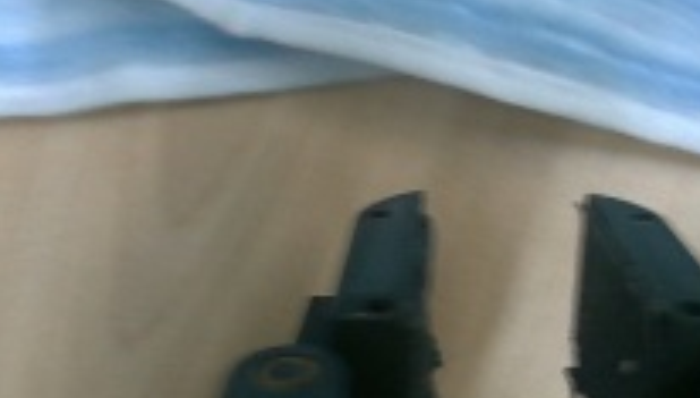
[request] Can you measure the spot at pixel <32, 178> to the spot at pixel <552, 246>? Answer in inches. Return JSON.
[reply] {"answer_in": 4.6}
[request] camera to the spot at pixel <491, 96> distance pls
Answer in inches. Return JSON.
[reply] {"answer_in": 6.4}
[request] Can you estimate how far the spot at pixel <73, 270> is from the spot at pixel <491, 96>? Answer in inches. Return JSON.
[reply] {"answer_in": 4.0}
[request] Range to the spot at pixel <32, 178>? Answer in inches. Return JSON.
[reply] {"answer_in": 6.8}
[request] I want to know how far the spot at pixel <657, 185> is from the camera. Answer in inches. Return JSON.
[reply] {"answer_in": 6.2}
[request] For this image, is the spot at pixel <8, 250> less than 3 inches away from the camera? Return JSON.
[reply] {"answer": false}
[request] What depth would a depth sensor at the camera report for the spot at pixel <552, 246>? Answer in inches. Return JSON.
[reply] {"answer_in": 6.3}
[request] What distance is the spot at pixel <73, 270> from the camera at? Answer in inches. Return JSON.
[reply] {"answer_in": 6.7}
